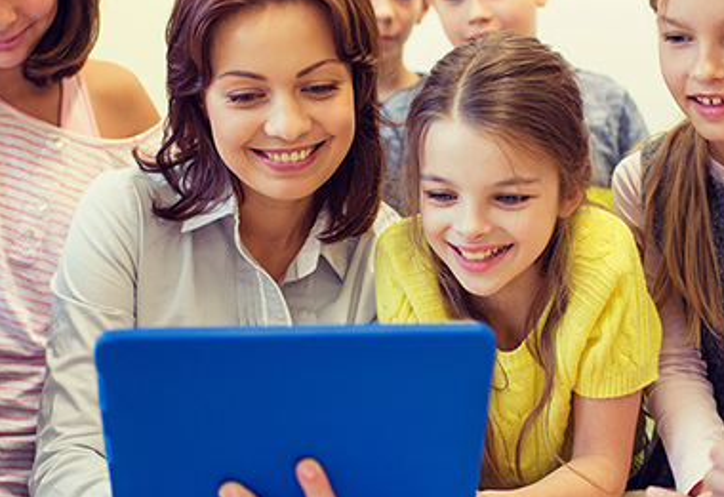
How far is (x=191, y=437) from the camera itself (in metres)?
1.05

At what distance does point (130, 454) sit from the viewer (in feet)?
3.46

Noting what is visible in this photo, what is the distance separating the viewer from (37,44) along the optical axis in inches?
55.8

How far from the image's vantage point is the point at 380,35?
4.24ft

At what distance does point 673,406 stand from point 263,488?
1.47 feet

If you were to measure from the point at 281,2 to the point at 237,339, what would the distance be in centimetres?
42

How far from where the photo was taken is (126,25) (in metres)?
1.37

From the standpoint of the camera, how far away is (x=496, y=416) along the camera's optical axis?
1.23 m

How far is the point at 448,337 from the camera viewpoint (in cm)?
98

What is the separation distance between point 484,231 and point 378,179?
0.61ft

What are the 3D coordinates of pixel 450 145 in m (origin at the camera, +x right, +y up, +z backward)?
(0.10, 0.11, -1.16)

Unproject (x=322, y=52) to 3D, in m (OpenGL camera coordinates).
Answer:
(-0.04, 0.23, -1.22)

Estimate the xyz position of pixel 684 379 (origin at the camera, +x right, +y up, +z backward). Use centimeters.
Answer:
(35, -14, -116)

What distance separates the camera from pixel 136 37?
1.35 m

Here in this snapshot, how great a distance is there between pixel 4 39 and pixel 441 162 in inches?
25.1

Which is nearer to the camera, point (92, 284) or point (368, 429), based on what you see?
point (368, 429)

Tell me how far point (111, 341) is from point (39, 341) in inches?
17.7

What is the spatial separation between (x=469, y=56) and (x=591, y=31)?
5.4 inches

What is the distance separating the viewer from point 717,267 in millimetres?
1139

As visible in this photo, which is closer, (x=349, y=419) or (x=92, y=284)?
(x=349, y=419)
